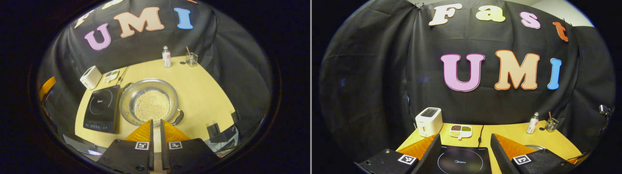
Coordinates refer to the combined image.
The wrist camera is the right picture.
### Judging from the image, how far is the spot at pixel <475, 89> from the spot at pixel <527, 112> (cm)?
~47.9 cm.

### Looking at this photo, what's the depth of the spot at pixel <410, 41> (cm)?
~68.8 cm.

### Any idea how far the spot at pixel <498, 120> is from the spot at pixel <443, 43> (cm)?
~78.8 cm.

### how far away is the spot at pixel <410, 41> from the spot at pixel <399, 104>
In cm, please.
~61.7 cm.

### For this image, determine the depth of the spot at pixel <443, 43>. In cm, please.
~66.4 cm.

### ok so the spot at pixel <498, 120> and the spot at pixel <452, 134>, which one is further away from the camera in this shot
The spot at pixel <498, 120>.

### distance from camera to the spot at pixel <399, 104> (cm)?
~69.7 cm.

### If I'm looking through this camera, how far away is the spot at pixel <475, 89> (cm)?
~69.4 cm.

